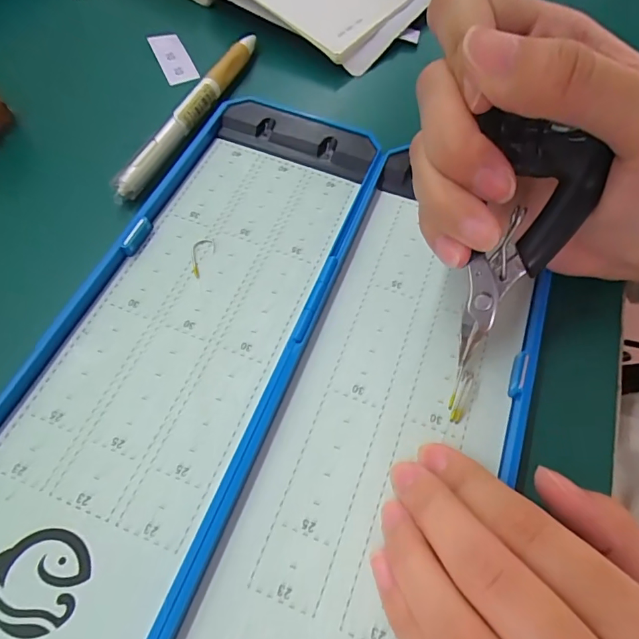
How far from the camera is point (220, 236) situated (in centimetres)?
20.2

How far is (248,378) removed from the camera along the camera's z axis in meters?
0.171

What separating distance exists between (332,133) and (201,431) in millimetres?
160

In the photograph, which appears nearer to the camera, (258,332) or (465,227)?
(465,227)

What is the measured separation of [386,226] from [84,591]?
0.590 ft

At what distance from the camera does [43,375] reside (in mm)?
167

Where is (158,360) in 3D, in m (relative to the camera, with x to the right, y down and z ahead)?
(-0.063, 0.016, 0.173)

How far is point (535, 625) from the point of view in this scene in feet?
0.334

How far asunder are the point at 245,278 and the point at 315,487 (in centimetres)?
9.1

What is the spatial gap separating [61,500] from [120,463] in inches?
0.82

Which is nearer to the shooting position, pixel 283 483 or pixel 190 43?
pixel 283 483

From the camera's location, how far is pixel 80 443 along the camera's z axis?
15.7cm

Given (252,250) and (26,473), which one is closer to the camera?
(26,473)

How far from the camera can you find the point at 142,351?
17.4cm

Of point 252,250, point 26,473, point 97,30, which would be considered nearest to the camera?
point 26,473

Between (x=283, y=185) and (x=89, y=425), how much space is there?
0.447 feet

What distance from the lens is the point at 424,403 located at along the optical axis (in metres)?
0.168

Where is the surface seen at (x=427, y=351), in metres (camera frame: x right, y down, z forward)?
(0.043, 0.013, 0.179)

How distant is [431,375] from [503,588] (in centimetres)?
8.1

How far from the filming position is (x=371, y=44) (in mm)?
271

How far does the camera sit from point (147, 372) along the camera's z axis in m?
0.170

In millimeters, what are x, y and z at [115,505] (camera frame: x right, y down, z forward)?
(-68, 62, 148)

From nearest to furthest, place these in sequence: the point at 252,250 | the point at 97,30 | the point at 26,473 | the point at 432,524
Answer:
the point at 432,524, the point at 26,473, the point at 252,250, the point at 97,30
